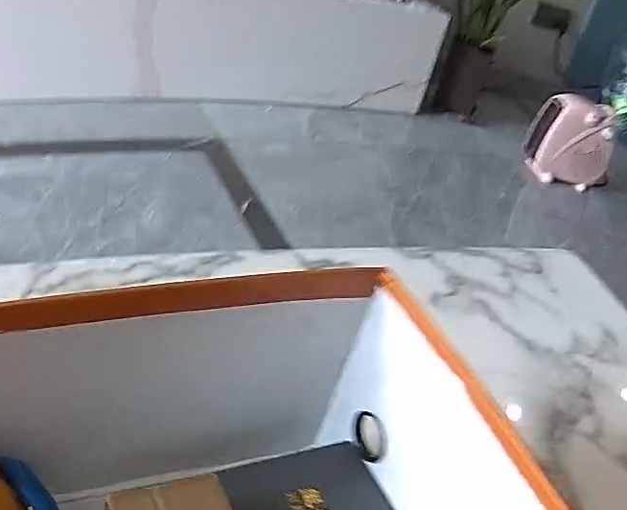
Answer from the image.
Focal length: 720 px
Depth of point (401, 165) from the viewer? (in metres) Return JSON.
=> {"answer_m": 1.68}
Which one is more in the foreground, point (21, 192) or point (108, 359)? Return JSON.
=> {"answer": "point (108, 359)"}
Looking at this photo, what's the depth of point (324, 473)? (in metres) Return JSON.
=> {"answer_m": 0.31}
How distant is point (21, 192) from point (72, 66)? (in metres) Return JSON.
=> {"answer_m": 0.42}
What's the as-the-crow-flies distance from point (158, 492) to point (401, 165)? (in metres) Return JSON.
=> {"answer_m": 1.49}
